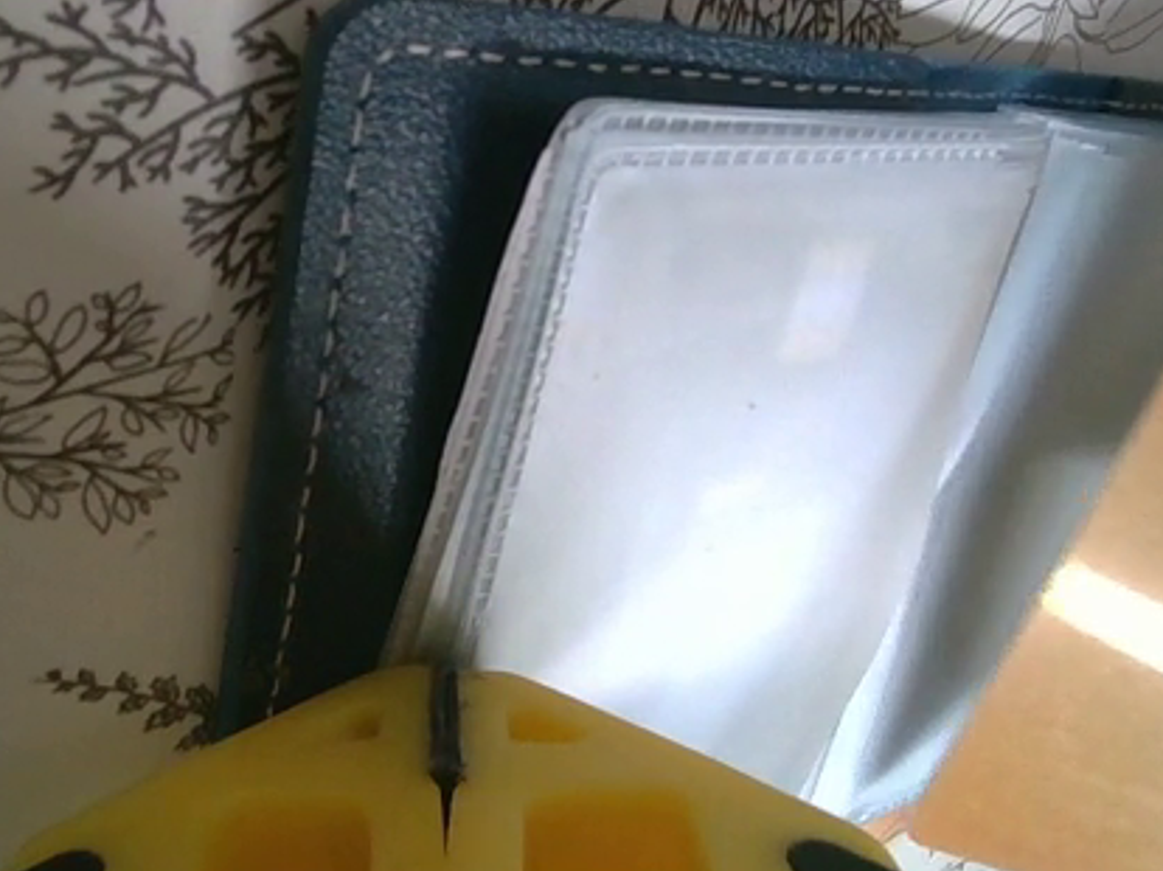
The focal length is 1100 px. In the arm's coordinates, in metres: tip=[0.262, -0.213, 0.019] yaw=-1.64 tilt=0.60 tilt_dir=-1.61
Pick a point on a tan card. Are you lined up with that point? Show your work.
Tan card: pixel (1158, 605)
Spot straight below the gripper: (402, 681)
Gap right in the image ~ 0.072 m
Gap up in the image ~ -0.004 m
Image right, in the arm's axes = (cos(yaw), sin(yaw)) = (cos(-1.64), sin(-1.64)) = (-0.069, -0.998)
Image up, in the arm's axes = (-sin(yaw), cos(yaw)) = (0.998, -0.069)
Move = gap right * image right + gap up * image up = 0.072 * (-0.069, -0.998) + (-0.004) * (0.998, -0.069) = (-0.009, -0.072) m
Target = tip + move = (0.262, -0.213) + (-0.009, -0.072) = (0.253, -0.285) m
Length of the move = sqrt((-0.009)**2 + (-0.072)**2) = 0.073 m
Lined up (within 0.02 m)? 0.073 >= 0.02, so no
